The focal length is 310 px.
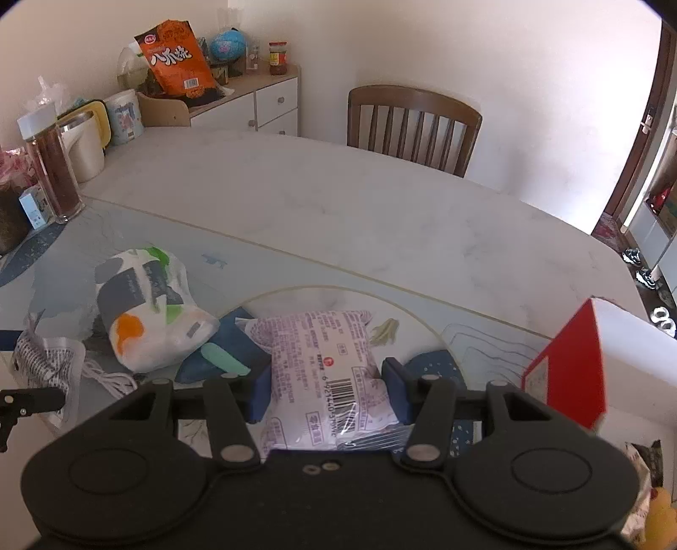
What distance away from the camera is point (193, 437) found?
197mm

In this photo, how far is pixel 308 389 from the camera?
0.121 m

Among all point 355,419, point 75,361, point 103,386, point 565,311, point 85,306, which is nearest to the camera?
point 355,419

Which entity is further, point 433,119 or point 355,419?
point 433,119

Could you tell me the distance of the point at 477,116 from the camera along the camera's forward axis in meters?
0.821

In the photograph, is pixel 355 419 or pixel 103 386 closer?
pixel 355 419

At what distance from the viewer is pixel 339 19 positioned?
79.0 centimetres

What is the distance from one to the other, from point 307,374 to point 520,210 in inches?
18.32

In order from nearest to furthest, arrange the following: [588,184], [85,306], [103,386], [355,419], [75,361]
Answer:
1. [355,419]
2. [75,361]
3. [103,386]
4. [85,306]
5. [588,184]

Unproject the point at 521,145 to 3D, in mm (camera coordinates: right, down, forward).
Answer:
(662, -501, 870)

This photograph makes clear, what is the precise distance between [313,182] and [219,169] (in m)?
0.163

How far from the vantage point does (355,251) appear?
34.0 cm

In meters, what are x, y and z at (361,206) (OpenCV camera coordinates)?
(0.039, -0.108, 0.398)

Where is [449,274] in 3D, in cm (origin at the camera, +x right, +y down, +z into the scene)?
(12.7, -1.6, 32.3)

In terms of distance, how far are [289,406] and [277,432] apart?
1.1 centimetres

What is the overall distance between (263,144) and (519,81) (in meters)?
0.861

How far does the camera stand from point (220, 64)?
2.864 ft

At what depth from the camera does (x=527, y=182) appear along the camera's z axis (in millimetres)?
949

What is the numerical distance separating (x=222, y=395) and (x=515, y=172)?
1.198m

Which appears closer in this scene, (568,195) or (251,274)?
(251,274)

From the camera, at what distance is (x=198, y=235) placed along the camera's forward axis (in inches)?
13.76

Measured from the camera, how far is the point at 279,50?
88.0cm

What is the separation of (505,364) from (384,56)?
3.436 ft
